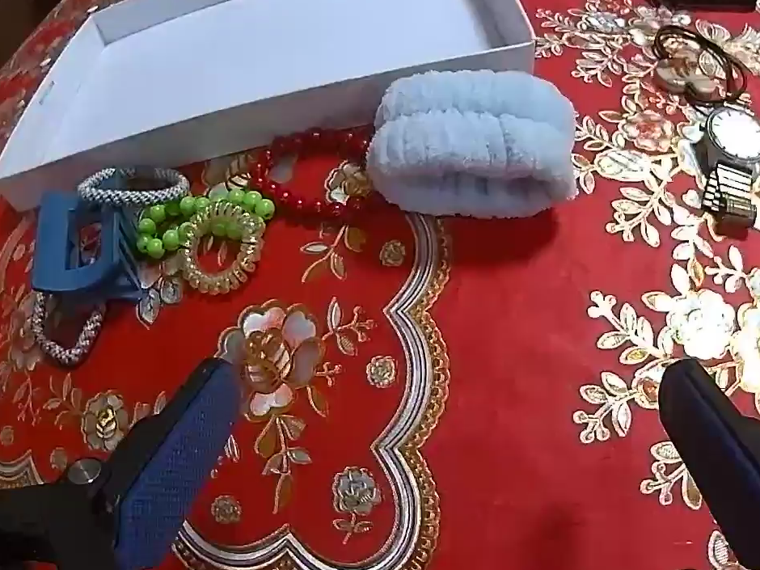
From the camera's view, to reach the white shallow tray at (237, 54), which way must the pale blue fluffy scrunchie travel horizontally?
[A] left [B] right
[A]
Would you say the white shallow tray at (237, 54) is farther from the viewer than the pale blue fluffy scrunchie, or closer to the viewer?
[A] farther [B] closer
[A]
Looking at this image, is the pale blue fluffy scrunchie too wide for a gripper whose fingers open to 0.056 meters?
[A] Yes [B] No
[A]
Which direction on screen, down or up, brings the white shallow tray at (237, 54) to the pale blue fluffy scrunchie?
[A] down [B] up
[A]
